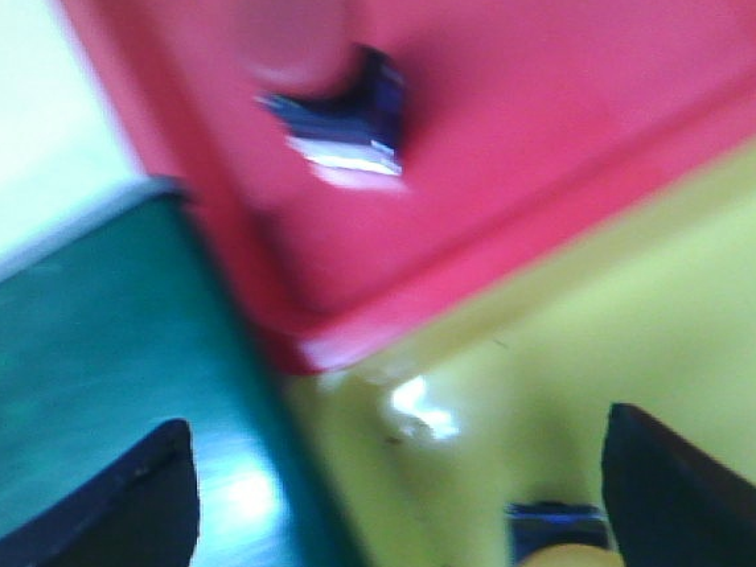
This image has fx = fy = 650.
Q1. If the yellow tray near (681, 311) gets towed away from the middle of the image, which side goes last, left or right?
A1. left

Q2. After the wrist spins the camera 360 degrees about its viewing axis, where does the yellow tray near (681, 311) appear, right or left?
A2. right

